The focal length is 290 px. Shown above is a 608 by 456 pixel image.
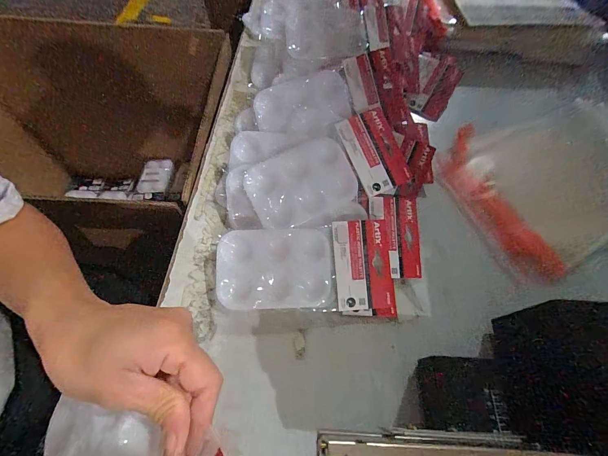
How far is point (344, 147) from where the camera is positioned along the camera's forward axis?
1.171 ft

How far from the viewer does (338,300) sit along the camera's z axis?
323 mm

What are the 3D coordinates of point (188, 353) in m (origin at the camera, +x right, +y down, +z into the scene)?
(-0.067, 0.073, 0.171)

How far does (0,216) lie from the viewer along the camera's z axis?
0.245 metres

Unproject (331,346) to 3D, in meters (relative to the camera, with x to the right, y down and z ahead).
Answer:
(0.029, 0.128, 0.315)

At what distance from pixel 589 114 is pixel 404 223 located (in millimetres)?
411

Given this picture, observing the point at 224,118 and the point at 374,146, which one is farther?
the point at 224,118

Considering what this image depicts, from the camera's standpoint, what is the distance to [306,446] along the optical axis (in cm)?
27.1

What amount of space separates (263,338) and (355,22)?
0.498 meters

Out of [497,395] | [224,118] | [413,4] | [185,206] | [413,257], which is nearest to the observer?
[497,395]

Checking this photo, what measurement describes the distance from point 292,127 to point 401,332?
28.3 centimetres

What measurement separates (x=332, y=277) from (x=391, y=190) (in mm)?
129

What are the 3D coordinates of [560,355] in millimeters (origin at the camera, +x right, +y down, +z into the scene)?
(212, 105, 241)

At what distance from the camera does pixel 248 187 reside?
1.109ft

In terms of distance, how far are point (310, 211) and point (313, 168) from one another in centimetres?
5.4

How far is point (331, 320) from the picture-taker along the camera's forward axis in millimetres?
322

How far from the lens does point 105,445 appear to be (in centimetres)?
19.0

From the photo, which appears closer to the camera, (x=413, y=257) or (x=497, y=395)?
(x=497, y=395)

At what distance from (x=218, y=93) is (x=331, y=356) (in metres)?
0.469

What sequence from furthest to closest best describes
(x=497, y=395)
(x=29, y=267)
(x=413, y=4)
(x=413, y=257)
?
1. (x=413, y=4)
2. (x=413, y=257)
3. (x=497, y=395)
4. (x=29, y=267)

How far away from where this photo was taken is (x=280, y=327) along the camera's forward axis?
0.321 metres

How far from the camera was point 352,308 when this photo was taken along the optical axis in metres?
0.324

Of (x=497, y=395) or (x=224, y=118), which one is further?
(x=224, y=118)
